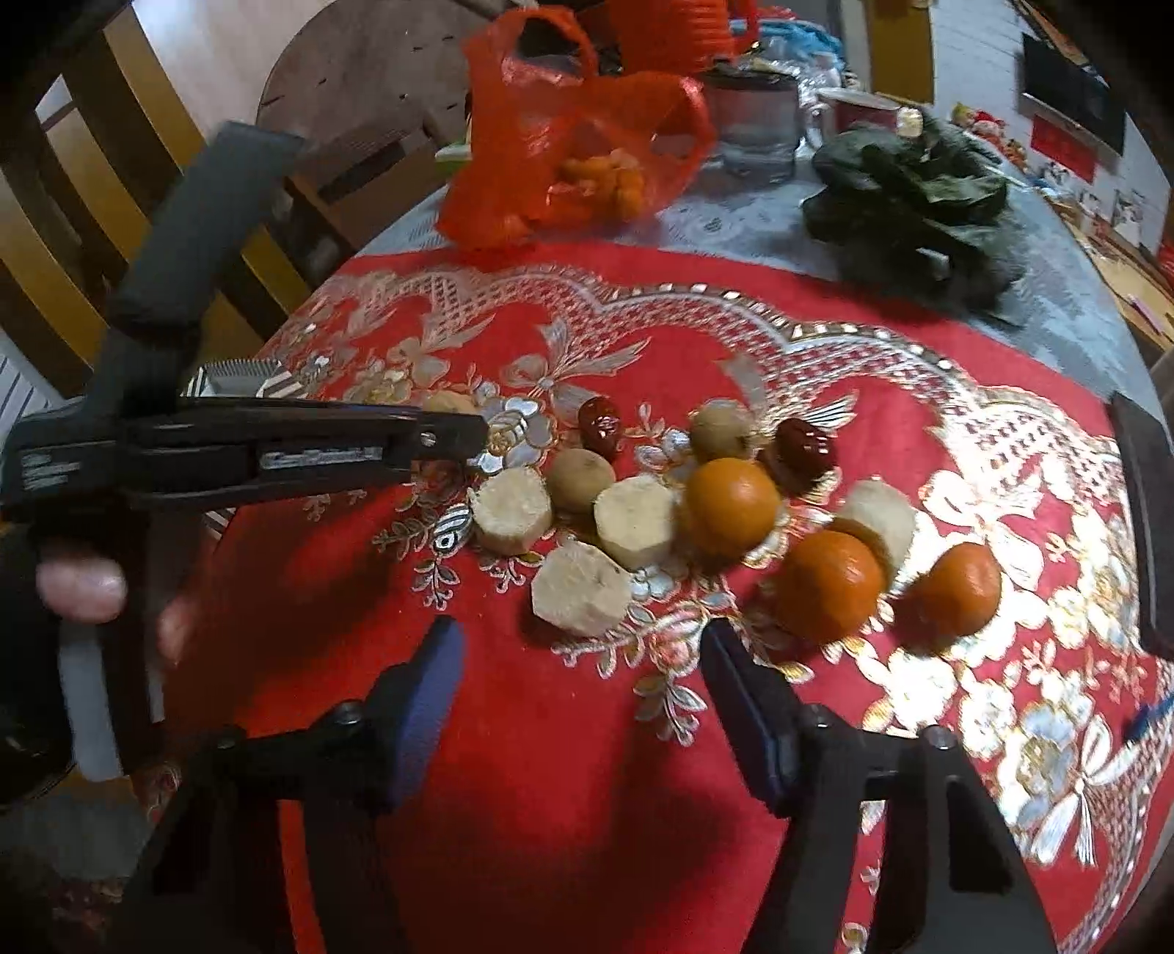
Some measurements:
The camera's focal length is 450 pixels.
**Question:** Give your best guess for how wide the pale cut chunk seen at <580, 591> is.
**Answer:** Around 33 mm, I'd say.

**Question:** What's the length of the vector from the red plastic bag seen at <596, 117> to the pale cut chunk seen at <580, 591>?
**Answer:** The distance is about 403 mm.

